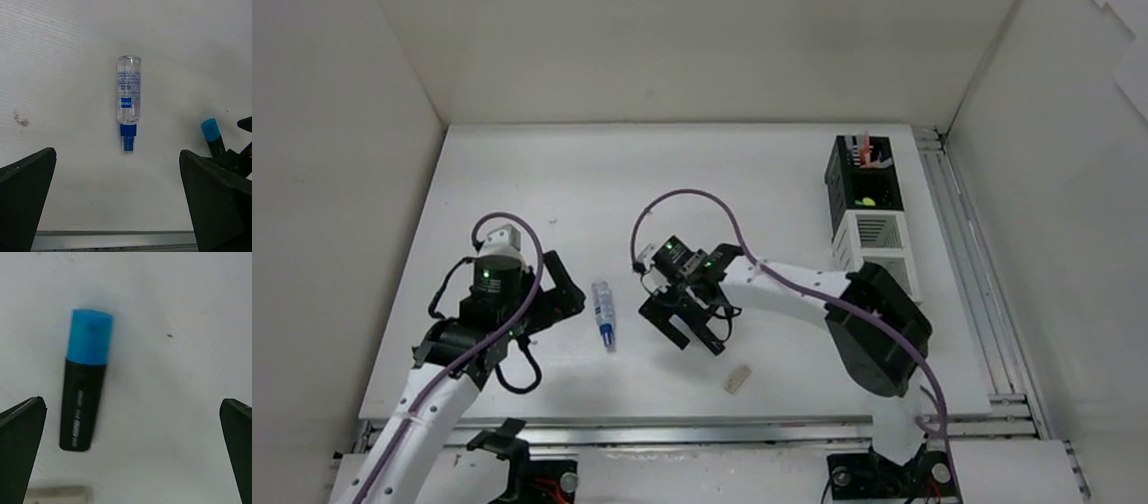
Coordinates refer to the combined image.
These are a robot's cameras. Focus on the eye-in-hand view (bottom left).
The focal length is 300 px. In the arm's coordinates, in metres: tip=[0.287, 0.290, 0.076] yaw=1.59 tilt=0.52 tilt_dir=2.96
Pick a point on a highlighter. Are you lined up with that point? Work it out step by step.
Highlighter: at (84, 381)
Where the gripper would land: (122, 363)
Error right in the picture ≈ -0.025 m
Error up in the picture ≈ -0.007 m
Picture right, in the arm's axes = (cos(yaw), sin(yaw)) = (cos(1.59), sin(1.59)) = (-0.019, 1.000)
Picture up, in the arm's axes = (-sin(yaw), cos(yaw)) = (-1.000, -0.019)
Move = error right * picture right + error up * picture up = -0.025 * (-0.019, 1.000) + (-0.007) * (-1.000, -0.019) = (0.007, -0.025) m
Goal = tip + move = (0.287, 0.290) + (0.007, -0.025) = (0.294, 0.265) m
Distance to move = sqrt(0.007^2 + (-0.025)^2) = 0.026 m
Lined up (within 0.02 m)? 0.026 >= 0.02, so no
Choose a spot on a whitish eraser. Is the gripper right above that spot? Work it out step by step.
Whitish eraser: at (54, 501)
Where the gripper would land: (122, 363)
Error right in the picture ≈ -0.057 m
Error up in the picture ≈ -0.112 m
Picture right, in the arm's axes = (cos(yaw), sin(yaw)) = (cos(1.59), sin(1.59)) = (-0.019, 1.000)
Picture up, in the arm's axes = (-sin(yaw), cos(yaw)) = (-1.000, -0.019)
Move = error right * picture right + error up * picture up = -0.057 * (-0.019, 1.000) + (-0.112) * (-1.000, -0.019) = (0.113, -0.055) m
Goal = tip + move = (0.287, 0.290) + (0.113, -0.055) = (0.400, 0.235) m
Distance to move = sqrt(0.113^2 + (-0.055)^2) = 0.126 m
Lined up (within 0.02 m)? 0.126 >= 0.02, so no
